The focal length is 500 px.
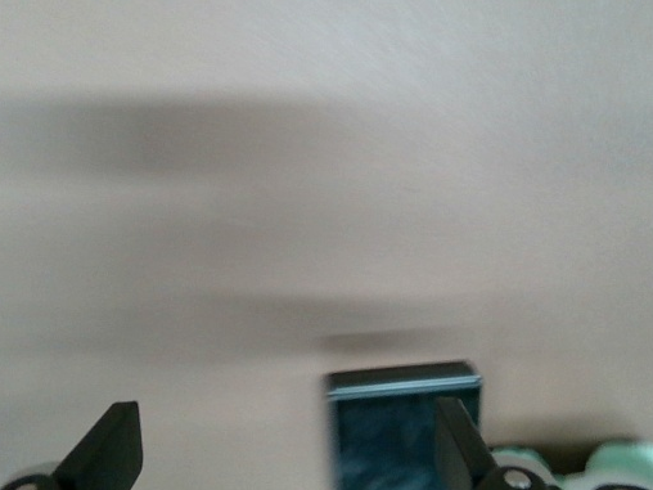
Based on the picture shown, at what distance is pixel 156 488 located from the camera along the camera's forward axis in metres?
0.25

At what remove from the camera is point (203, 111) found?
0.654 ft

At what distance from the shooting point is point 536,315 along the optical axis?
0.24 metres

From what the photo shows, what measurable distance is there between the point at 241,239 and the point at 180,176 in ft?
0.12

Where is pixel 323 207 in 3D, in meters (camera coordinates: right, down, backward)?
(-0.002, -0.016, -0.215)

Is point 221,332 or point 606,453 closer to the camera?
point 221,332

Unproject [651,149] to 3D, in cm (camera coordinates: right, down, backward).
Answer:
(14.3, -4.2, -21.8)

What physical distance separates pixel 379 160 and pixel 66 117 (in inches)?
5.09

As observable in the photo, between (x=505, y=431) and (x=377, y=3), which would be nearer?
(x=377, y=3)

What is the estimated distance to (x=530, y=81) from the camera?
0.674ft

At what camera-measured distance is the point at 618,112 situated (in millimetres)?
212

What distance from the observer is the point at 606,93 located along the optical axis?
209 mm

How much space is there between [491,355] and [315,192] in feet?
0.39

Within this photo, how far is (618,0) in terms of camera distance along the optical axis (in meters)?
0.20

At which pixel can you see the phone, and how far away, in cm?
(395, 444), 23.4 cm

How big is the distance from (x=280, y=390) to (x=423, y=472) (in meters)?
0.08

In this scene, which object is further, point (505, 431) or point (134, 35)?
point (505, 431)

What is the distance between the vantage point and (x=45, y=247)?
0.21 m
